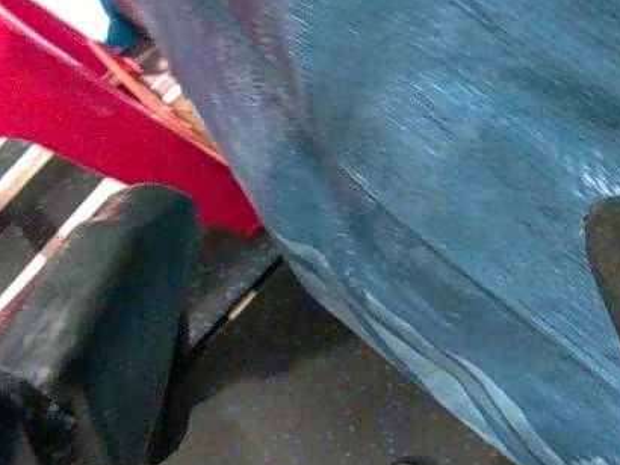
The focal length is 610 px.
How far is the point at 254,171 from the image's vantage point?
358 millimetres

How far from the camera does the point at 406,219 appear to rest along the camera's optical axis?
211mm

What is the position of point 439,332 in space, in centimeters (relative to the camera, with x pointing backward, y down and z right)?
(-30.2, 4.9, 6.4)

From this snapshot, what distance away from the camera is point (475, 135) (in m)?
0.154

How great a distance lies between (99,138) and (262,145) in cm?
25.2

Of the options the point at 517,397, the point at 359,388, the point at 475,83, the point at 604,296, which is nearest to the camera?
the point at 604,296

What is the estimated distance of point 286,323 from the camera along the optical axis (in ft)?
2.385

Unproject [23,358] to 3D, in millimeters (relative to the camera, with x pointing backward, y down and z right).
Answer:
(-59, 12, -27)

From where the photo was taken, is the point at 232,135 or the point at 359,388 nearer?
the point at 232,135

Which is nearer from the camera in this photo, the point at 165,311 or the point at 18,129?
the point at 165,311

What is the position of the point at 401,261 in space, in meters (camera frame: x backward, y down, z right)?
(-0.257, 0.012, 0.038)

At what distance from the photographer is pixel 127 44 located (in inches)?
40.67

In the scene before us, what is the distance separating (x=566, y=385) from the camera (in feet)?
0.737

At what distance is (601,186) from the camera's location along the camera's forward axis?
132 millimetres

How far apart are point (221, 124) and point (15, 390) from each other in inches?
11.92

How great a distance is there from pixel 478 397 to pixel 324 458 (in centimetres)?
37.9

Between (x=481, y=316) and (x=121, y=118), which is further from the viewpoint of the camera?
(x=121, y=118)

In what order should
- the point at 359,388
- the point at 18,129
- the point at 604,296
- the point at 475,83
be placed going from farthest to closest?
1. the point at 359,388
2. the point at 18,129
3. the point at 475,83
4. the point at 604,296

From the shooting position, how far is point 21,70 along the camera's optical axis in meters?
0.428

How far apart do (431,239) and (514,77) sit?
0.088 meters

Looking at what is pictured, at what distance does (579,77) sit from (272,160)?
0.219 metres

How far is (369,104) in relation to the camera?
180 millimetres

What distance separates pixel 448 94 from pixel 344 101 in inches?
1.78
